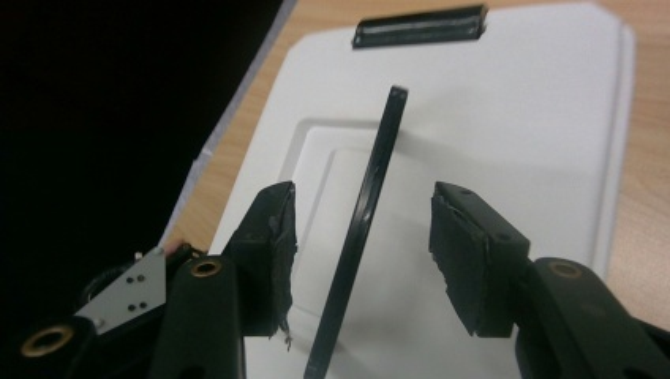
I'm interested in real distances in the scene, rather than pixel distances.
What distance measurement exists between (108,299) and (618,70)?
313mm

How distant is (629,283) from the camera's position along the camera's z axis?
0.694 ft

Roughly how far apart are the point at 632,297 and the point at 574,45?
16.8 cm

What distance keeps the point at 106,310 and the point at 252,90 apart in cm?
30.4

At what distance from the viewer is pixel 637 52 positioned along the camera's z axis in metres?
0.250

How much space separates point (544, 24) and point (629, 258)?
0.166 meters

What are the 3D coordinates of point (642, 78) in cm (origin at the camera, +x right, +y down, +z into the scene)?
(21.9, -7.9, 24.3)

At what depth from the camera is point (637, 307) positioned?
20.7 centimetres

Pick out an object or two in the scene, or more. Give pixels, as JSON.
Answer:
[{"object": "black carry handle", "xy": [359, 237]}]

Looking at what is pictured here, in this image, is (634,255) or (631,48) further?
(634,255)

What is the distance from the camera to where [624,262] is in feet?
0.708

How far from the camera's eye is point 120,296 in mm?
244

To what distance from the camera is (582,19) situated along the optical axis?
136mm

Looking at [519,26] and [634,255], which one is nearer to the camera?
[519,26]

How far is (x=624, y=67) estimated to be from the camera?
13.2 centimetres

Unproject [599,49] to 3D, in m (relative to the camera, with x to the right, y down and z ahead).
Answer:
(0.103, -0.054, 0.133)

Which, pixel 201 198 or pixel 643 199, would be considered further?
pixel 201 198

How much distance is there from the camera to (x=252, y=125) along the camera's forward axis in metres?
0.427
